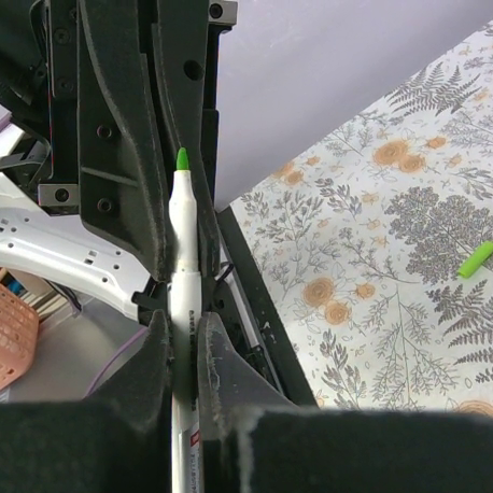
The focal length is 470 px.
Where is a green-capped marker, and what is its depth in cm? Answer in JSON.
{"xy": [486, 250], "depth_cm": 44.9}
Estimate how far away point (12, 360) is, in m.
0.79
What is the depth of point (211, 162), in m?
0.21
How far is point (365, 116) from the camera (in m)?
0.68
